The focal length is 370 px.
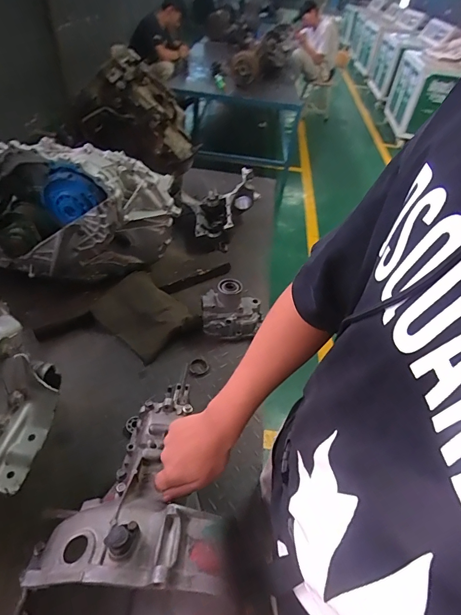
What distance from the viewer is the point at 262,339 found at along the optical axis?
49.1 cm

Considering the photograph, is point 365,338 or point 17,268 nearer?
point 365,338

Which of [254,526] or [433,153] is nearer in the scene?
[433,153]

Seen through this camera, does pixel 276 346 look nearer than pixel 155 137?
Yes

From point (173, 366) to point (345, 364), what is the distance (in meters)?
0.674

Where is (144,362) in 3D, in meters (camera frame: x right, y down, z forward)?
(-0.218, 0.139, 0.940)

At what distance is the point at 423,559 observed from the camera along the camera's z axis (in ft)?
0.690

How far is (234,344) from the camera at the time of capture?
1.010 m

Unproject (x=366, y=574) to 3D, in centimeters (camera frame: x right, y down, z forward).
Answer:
(9.2, 18.2, 25.2)

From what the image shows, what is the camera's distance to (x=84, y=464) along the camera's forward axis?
2.608 ft

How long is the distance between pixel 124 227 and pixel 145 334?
292 mm

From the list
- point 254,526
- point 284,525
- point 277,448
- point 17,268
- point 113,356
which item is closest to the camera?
point 284,525

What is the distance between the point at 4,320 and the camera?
659 mm

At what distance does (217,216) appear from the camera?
4.406 feet

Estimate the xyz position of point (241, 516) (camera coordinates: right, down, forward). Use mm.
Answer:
(22, 409, 727)

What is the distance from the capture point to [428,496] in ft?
0.700

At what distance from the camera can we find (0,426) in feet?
1.925

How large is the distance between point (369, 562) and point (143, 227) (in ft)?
3.137

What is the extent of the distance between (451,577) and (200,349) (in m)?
0.814

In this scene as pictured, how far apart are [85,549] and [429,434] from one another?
42.1 cm

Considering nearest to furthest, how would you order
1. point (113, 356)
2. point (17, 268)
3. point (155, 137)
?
point (113, 356) < point (17, 268) < point (155, 137)

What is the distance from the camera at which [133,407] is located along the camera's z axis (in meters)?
0.869

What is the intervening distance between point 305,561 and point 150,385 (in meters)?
0.610
